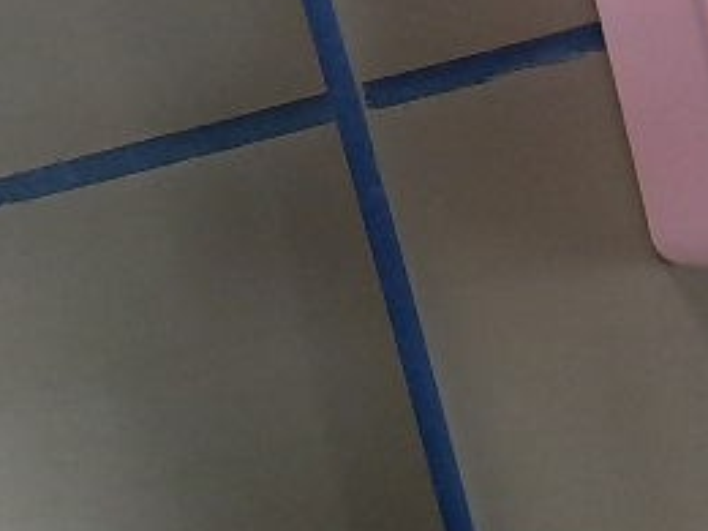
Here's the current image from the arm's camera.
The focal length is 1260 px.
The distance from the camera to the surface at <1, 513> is 418 mm.
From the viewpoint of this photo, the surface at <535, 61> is 450 mm away.
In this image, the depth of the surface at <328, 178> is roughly 439 mm.
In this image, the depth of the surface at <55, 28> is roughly 429 mm.
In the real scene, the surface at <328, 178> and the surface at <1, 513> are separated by 160 mm, point to point.
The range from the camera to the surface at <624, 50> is 433 mm.
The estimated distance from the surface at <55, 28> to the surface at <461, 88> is 141 mm.
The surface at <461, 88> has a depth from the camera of 446 mm.
